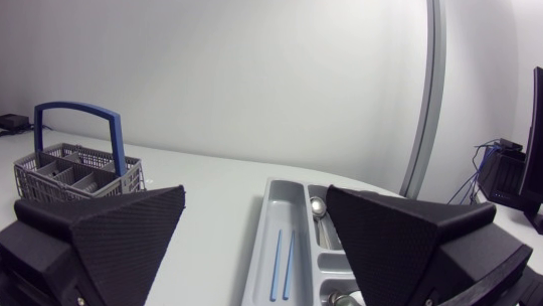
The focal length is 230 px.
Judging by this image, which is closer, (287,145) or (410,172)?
(410,172)

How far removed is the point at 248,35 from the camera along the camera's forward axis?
2.290 ft

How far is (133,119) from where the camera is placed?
29.16 inches

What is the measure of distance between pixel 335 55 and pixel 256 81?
29.7 centimetres

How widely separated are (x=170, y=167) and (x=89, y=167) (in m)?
0.35

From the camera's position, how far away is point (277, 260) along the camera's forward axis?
341 millimetres

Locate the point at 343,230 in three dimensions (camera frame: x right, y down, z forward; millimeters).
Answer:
(32, 35, 95)

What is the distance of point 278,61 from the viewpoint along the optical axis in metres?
0.73

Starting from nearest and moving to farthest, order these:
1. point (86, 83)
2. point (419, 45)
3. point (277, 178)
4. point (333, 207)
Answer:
1. point (333, 207)
2. point (277, 178)
3. point (86, 83)
4. point (419, 45)

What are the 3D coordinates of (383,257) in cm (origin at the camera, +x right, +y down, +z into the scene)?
(3.8, 3.6, 6.6)

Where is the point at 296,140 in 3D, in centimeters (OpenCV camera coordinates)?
(8.9, -4.5, 81.9)

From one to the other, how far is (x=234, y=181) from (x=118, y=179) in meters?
0.37

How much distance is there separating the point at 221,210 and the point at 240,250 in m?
0.13

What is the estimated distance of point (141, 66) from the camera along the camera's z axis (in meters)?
0.69

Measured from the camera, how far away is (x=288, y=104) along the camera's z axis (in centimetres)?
77.9

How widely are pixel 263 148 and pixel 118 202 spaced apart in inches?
29.82

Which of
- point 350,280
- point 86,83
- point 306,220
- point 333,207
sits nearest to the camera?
point 333,207

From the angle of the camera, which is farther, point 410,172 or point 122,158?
point 410,172

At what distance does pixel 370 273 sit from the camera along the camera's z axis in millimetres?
72

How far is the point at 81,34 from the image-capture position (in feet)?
1.99

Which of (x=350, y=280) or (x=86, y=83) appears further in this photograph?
(x=86, y=83)

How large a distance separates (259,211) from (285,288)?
0.22 metres

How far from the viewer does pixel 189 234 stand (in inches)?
14.58
